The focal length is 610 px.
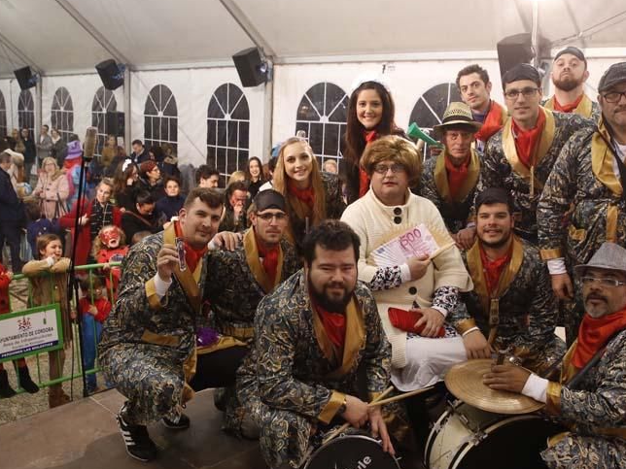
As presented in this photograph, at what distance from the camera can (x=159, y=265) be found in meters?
3.31

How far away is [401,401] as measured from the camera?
342 centimetres

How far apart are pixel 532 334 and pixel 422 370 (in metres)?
0.80

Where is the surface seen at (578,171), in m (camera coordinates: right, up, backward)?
(1.47, 0.35, -3.46)

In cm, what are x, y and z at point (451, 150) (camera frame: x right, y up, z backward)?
(87, 53, -392)

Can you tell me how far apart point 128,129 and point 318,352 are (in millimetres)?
13529

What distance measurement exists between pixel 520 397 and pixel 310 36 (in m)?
8.71

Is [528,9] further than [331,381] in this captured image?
Yes

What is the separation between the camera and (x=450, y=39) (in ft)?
29.0

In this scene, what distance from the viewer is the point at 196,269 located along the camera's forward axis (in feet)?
11.5

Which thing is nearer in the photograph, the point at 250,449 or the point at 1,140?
the point at 250,449

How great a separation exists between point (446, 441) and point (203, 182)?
5539mm

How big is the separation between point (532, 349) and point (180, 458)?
217cm

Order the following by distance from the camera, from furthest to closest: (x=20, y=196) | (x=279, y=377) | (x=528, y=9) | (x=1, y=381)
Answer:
(x=20, y=196), (x=528, y=9), (x=1, y=381), (x=279, y=377)

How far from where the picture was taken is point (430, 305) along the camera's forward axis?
3.58 metres

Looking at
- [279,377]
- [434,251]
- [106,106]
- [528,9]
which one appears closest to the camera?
[279,377]

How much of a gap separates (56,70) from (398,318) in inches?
689

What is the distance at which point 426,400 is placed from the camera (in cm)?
359

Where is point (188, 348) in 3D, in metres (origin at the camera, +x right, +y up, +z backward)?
(-0.75, -0.68, -3.61)

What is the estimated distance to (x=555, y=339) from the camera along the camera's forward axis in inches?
146

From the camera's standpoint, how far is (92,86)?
16.5m

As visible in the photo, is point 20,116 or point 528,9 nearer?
point 528,9

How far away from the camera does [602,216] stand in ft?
11.0
